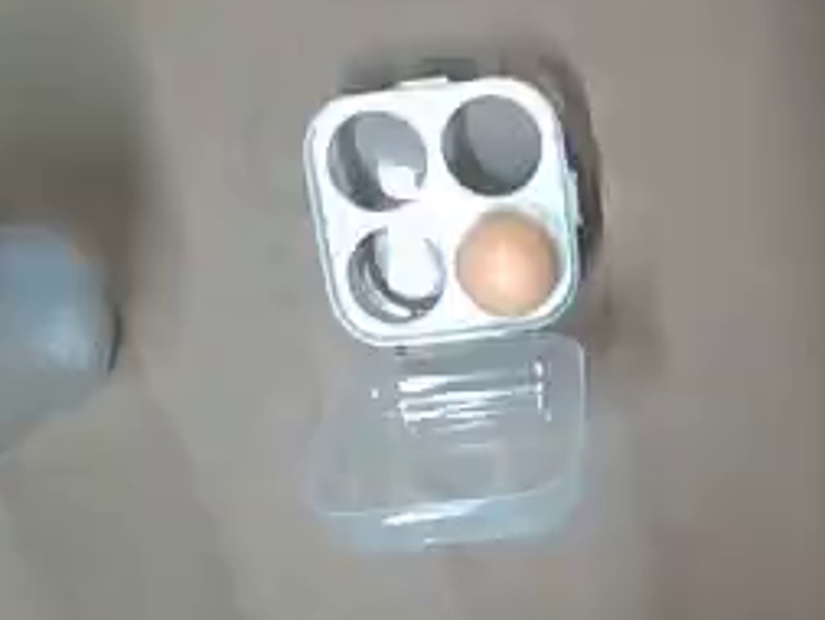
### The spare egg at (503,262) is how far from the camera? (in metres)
0.489 m

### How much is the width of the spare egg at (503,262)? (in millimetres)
38 mm

